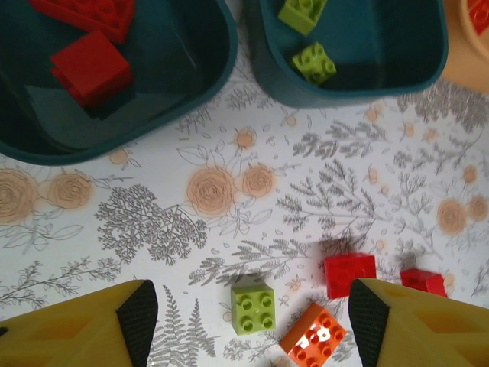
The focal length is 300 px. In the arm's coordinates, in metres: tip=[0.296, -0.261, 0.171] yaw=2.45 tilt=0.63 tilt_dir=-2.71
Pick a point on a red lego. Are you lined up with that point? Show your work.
Red lego: pixel (347, 267)
Going straight down, the gripper lands at: (193, 247)
Gap right in the picture ≈ 0.129 m
Gap up in the picture ≈ -0.021 m
Picture right, in the arm's axes = (cos(yaw), sin(yaw)) = (cos(2.45), sin(2.45)) = (-0.770, 0.638)
Picture up, in the arm's axes = (-sin(yaw), cos(yaw)) = (-0.638, -0.770)
Move = gap right × picture right + gap up × picture up = 0.129 × (-0.770, 0.638) + (-0.021) × (-0.638, -0.770) = (-0.086, 0.098) m
Target = tip + move = (0.296, -0.261) + (-0.086, 0.098) = (0.210, -0.163) m
Length of the move = √((-0.086)² + 0.098²) = 0.130 m
Lined up (within 0.02 m)? 0.130 ≥ 0.02, so no
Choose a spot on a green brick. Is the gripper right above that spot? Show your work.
Green brick: pixel (252, 302)
Going straight down, the gripper lands at: (193, 247)
Gap right in the picture ≈ 0.044 m
Gap up in the picture ≈ -0.042 m
Picture right, in the arm's axes = (cos(yaw), sin(yaw)) = (cos(2.45), sin(2.45)) = (-0.770, 0.638)
Picture up, in the arm's axes = (-sin(yaw), cos(yaw)) = (-0.638, -0.770)
Move = gap right × picture right + gap up × picture up = 0.044 × (-0.770, 0.638) + (-0.042) × (-0.638, -0.770) = (-0.007, 0.060) m
Target = tip + move = (0.296, -0.261) + (-0.007, 0.060) = (0.289, -0.201) m
Length of the move = √((-0.007)² + 0.060²) = 0.060 m
Lined up (within 0.02 m)? 0.060 ≥ 0.02, so no
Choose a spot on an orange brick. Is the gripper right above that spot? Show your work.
Orange brick: pixel (311, 340)
Going straight down, the gripper lands at: (193, 247)
Gap right in the picture ≈ 0.094 m
Gap up in the picture ≈ -0.077 m
Picture right, in the arm's axes = (cos(yaw), sin(yaw)) = (cos(2.45), sin(2.45)) = (-0.770, 0.638)
Picture up, in the arm's axes = (-sin(yaw), cos(yaw)) = (-0.638, -0.770)
Move = gap right × picture right + gap up × picture up = 0.094 × (-0.770, 0.638) + (-0.077) × (-0.638, -0.770) = (-0.023, 0.119) m
Target = tip + move = (0.296, -0.261) + (-0.023, 0.119) = (0.273, -0.142) m
Length of the move = √((-0.023)² + 0.119²) = 0.121 m
Lined up (within 0.02 m)? 0.121 ≥ 0.02, so no
